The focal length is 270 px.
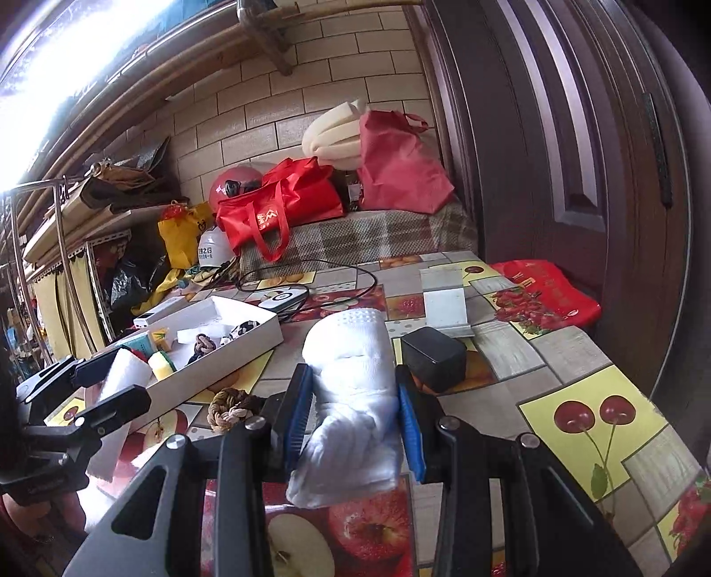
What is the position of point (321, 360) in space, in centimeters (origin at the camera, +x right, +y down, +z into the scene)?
(-1.3, 2.5, 11.3)

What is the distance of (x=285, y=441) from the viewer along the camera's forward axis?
7.2cm

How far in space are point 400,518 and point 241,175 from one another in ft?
3.441

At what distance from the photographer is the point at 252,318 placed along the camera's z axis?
0.415 metres

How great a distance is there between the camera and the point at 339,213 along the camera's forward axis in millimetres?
807

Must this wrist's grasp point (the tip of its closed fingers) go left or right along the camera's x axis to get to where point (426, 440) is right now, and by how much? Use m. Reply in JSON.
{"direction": "right", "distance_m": 0.021}

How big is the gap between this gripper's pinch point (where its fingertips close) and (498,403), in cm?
15.7

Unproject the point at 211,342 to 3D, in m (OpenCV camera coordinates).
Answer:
(-0.192, 0.057, 0.336)

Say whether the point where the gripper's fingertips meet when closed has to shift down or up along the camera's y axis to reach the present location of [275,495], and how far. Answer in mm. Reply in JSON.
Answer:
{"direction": "down", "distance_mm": 104}

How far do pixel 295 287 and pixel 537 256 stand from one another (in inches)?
27.69

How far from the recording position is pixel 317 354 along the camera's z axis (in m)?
0.115

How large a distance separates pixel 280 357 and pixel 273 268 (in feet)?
1.772

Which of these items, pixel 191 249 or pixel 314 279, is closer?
pixel 314 279

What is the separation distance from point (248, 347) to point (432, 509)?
11.15 inches

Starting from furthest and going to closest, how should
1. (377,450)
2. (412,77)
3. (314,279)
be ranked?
1. (412,77)
2. (314,279)
3. (377,450)

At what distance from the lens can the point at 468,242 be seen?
0.721 metres

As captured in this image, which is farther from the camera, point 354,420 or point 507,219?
point 507,219

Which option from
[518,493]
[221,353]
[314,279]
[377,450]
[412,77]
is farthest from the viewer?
[412,77]

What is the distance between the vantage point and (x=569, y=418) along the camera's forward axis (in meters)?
0.154

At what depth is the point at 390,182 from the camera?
0.696 meters

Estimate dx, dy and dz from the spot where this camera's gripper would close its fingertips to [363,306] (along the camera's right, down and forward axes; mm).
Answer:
(17, -28, 328)

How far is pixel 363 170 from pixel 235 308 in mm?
523

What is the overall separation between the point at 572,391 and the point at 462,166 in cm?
76.6

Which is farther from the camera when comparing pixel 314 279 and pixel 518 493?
pixel 314 279

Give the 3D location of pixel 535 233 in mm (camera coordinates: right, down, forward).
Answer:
(555, -204, 677)

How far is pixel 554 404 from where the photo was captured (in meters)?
0.176

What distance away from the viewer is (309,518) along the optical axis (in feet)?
0.447
